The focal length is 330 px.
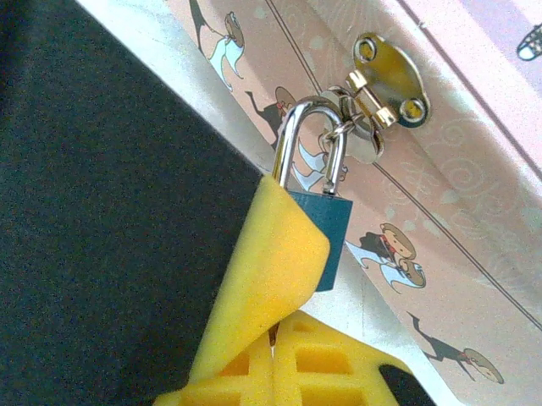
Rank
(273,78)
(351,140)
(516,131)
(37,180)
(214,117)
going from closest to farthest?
(37,180)
(516,131)
(351,140)
(273,78)
(214,117)

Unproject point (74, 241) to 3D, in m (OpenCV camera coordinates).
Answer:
(-0.023, 0.004, 0.039)

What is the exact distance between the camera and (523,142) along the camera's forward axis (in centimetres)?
6.6

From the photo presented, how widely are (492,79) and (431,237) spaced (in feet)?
0.155

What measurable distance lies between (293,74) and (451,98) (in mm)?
53

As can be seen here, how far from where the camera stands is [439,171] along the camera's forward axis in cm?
8.0

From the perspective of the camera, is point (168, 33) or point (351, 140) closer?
point (351, 140)

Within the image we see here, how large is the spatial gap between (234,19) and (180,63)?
0.094m

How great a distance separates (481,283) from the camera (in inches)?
3.83

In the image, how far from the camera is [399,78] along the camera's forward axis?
70mm

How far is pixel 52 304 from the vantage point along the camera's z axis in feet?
0.130

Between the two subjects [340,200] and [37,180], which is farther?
[340,200]

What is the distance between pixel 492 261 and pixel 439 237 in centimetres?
1.4

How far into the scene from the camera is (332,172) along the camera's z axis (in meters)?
0.088

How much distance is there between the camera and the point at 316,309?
184mm

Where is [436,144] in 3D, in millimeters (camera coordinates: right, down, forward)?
(37, -13, 73)

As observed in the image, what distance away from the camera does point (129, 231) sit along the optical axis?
1.62 inches

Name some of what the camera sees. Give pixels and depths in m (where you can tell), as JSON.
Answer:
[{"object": "silver shackle", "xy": [306, 135], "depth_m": 0.113}, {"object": "padlock", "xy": [329, 233]}]
